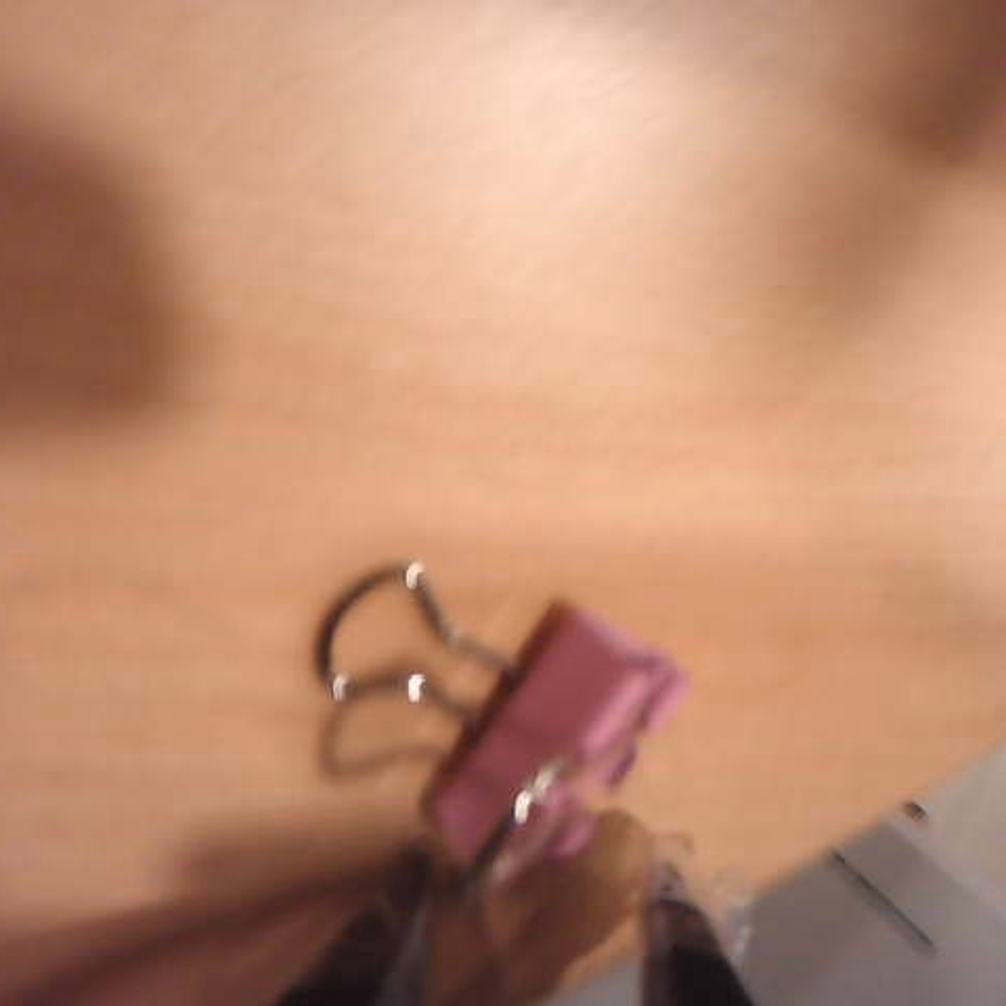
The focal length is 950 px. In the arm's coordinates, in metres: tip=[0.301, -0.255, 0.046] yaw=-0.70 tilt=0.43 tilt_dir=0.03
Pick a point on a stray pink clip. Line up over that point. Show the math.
Stray pink clip: at (554, 724)
Where the gripper would land: (512, 830)
Gap right in the image ≈ 0.004 m
Gap up in the image ≈ 0.012 m
Image right, in the arm's axes = (cos(yaw), sin(yaw)) = (cos(-0.70), sin(-0.70)) = (0.765, -0.644)
Image up, in the arm's axes = (-sin(yaw), cos(yaw)) = (0.644, 0.765)
Move = gap right · image right + gap up · image up = 0.004 · (0.765, -0.644) + 0.012 · (0.644, 0.765) = (0.011, 0.007) m
New position = tip + move = (0.301, -0.255) + (0.011, 0.007) = (0.312, -0.248) m
Distance to move = √(0.011² + 0.007²) = 0.013 m
Lined up before moving (within 0.02 m)? 0.013 < 0.02, so yes
